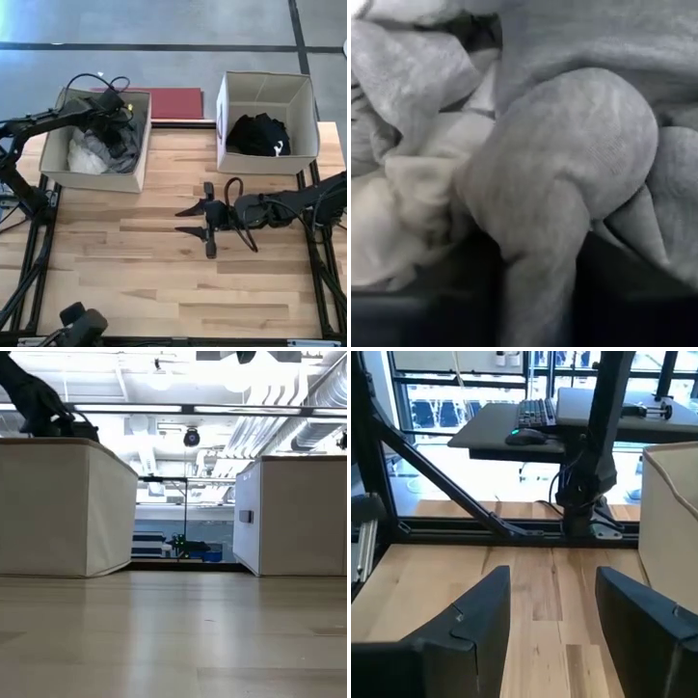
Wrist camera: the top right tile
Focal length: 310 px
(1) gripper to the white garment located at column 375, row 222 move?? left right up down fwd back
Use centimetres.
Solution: left 4.9, up 0.9, back 1.1
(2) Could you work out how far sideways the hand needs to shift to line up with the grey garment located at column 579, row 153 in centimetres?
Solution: right 0.9
